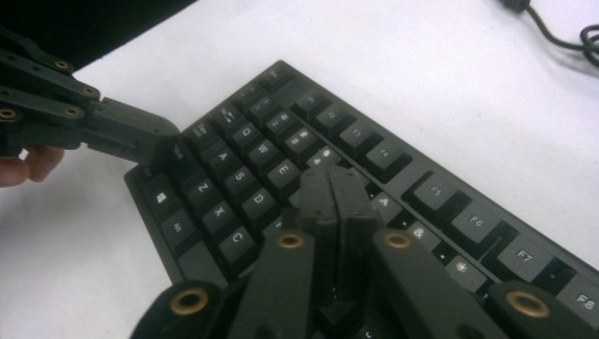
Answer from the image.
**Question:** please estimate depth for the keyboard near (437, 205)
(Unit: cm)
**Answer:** 12.5 centimeters

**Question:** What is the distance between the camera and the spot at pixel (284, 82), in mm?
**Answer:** 196 millimeters

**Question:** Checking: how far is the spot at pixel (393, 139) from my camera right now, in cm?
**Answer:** 15.1 centimeters

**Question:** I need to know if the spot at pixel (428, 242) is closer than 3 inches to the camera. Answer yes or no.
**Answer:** No

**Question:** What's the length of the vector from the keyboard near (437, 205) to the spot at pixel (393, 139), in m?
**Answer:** 0.041 meters

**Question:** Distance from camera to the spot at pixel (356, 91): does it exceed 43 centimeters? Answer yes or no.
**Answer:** No

